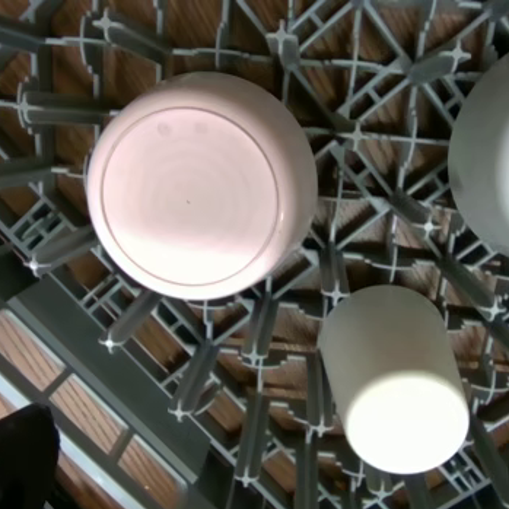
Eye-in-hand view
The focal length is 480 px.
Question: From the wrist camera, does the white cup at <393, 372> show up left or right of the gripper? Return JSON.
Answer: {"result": "right"}

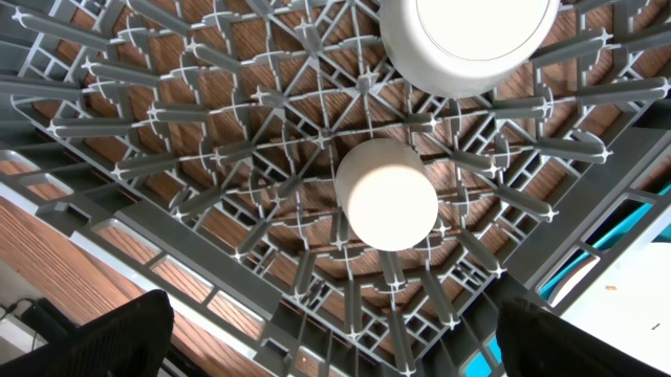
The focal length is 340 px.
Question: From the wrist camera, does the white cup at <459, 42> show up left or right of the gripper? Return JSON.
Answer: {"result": "right"}

